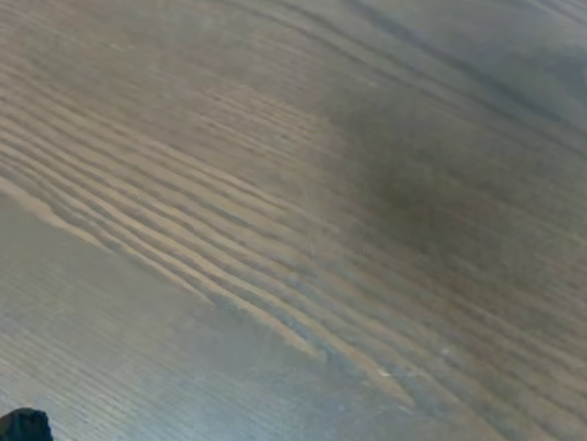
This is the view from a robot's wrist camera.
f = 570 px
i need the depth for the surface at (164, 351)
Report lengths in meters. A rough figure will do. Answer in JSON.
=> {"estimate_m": 0.35}
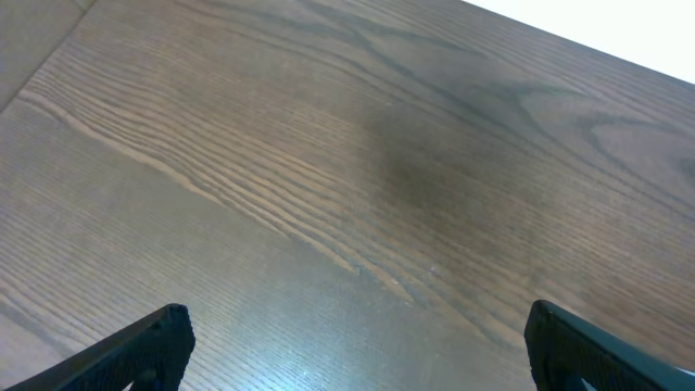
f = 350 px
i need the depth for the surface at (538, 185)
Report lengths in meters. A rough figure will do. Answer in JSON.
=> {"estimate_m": 0.37}
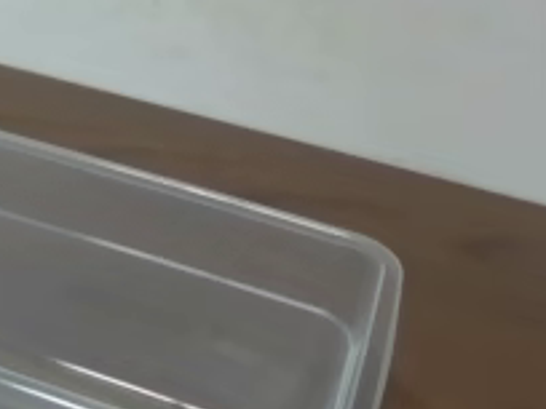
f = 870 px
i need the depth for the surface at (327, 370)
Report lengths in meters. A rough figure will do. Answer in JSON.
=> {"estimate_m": 0.33}
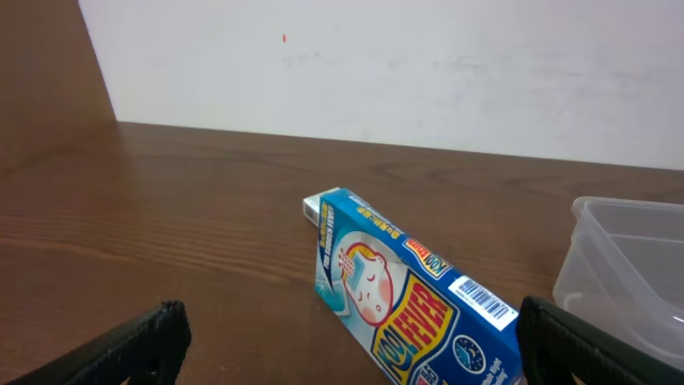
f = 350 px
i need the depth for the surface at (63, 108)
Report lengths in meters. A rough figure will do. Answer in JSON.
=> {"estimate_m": 0.58}
